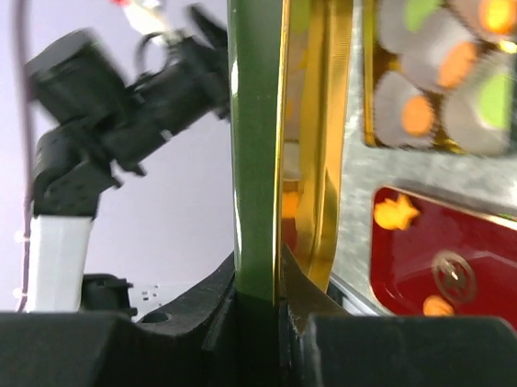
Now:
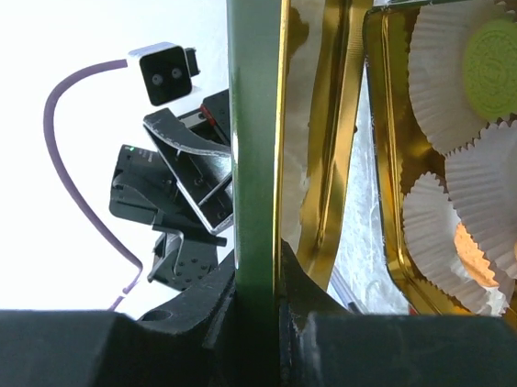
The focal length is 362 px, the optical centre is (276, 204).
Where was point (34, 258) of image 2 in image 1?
out of view
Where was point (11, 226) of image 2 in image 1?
out of view
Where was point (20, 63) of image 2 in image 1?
out of view
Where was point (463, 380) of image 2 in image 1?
on the gripper
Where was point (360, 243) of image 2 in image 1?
hidden
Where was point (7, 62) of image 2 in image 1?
out of view
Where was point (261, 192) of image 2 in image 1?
moved
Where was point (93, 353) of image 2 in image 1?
on the gripper
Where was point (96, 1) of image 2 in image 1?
out of view
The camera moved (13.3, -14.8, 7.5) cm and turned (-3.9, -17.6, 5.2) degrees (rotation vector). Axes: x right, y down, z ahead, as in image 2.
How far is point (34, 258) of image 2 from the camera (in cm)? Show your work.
Match in image 1: out of view, so can't triangulate
Estimated depth ≈ 74.5 cm
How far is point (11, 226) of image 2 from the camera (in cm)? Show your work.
Match in image 1: out of view, so can't triangulate
Estimated depth ≈ 71.9 cm
